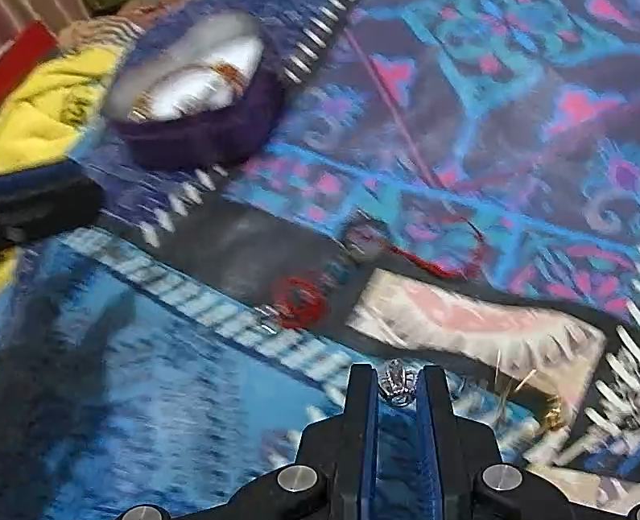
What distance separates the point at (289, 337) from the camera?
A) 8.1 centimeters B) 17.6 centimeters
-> B)
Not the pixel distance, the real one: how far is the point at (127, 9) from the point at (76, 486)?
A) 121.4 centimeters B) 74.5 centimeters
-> A)
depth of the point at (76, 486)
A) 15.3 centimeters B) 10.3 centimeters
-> A)
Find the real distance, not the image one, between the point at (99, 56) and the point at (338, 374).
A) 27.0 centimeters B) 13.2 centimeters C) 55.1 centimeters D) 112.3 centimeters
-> C)
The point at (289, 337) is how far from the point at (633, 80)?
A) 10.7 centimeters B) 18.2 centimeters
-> B)
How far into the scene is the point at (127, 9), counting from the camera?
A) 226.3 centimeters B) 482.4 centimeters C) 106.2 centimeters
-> C)
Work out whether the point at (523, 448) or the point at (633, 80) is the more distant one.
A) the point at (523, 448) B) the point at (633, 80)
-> B)
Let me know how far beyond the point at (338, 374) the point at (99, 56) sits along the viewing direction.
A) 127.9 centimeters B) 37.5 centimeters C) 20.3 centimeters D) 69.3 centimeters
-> B)
